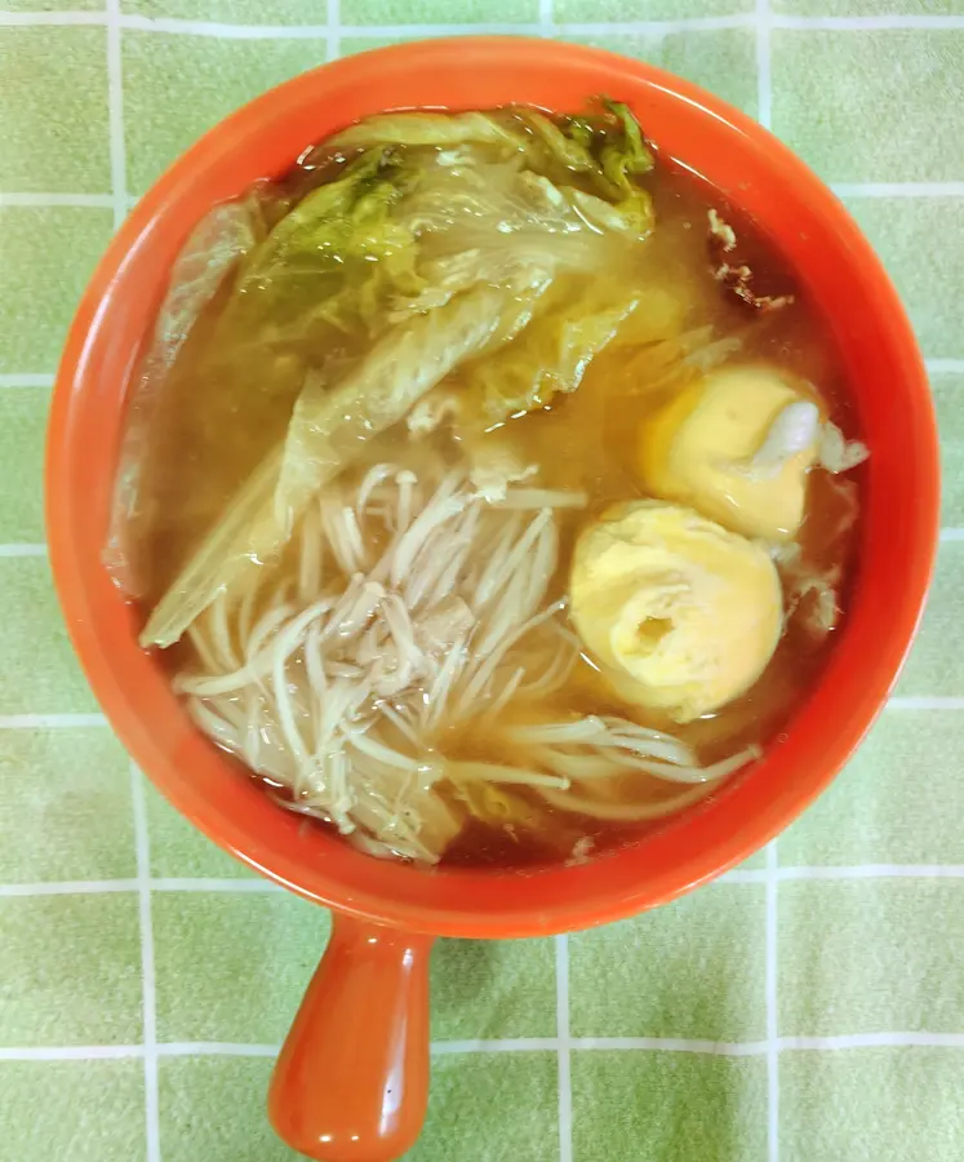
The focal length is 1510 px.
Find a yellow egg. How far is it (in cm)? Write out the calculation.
Location: (675, 607)
Endpoints: (592, 524), (750, 684)
Size in pixels = √((750 - 592)² + (684 - 524)²) = 225 px
Physical size ≈ 4.0 cm
Depth = focal length × physical size / size in pixels = 1510 × 4.0 / 225 = 26.8 cm
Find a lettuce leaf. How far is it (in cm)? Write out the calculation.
Location: (163, 353)
Endpoints: (109, 566), (256, 190)
Size in pixels = √((256 - 109)² + (566 - 190)²) = 404 px
Physical size ≈ 7.3 cm
Depth = focal length × physical size / size in pixels = 1510 × 7.3 / 404 = 27.3 cm
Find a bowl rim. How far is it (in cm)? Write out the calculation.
Location: (84, 566)
Endpoints: (258, 101), (645, 908)
Size in pixels = √((645 - 258)² + (908 - 101)²) = 895 px
Physical size ≈ 15.1 cm
Depth = focal length × physical size / size in pixels = 1510 × 15.1 / 895 = 25.5 cm
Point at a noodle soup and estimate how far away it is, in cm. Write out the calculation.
Location: (489, 484)
Endpoints: (407, 112), (567, 856)
Size in pixels = √((567 - 407)² + (856 - 112)²) = 761 px
Physical size ≈ 14.0 cm
Depth = focal length × physical size / size in pixels = 1510 × 14.0 / 761 = 27.8 cm
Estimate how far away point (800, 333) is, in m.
0.28
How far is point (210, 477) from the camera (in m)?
0.28
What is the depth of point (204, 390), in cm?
27.8
